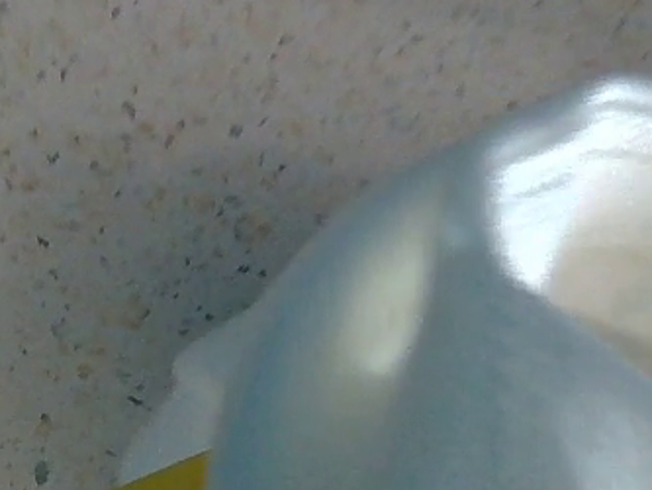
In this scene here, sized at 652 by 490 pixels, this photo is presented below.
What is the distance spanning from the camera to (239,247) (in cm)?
18.3

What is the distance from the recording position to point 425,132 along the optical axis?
195 millimetres

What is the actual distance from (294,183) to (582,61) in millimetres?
86

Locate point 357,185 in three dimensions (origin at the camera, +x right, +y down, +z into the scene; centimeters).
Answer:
(0.8, -1.5, 19.1)

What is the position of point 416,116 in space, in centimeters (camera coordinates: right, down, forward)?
(2.3, -3.3, 19.4)

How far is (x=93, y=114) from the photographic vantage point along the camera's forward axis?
170mm

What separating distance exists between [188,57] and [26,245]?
57 millimetres

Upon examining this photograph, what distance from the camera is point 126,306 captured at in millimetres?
176

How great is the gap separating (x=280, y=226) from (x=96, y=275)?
0.045 m

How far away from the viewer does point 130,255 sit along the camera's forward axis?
0.575 feet

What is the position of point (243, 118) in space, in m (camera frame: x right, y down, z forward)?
(-0.020, -0.030, 0.181)

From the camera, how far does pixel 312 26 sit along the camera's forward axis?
0.184 metres

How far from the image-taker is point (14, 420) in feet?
0.560

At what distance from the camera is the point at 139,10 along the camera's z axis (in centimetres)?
17.1

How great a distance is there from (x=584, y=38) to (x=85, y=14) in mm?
130

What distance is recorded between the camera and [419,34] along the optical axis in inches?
7.58
